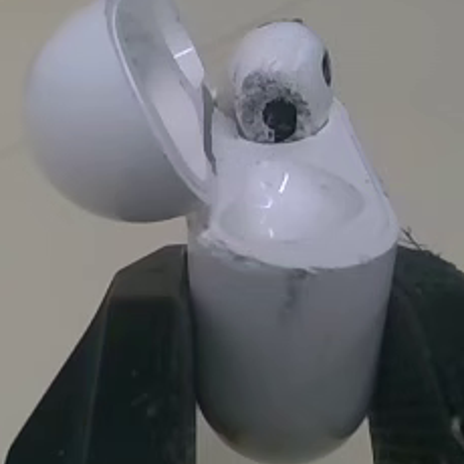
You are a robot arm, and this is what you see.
In reality, the earbud seen at (281, 67) is 10 millimetres wide.
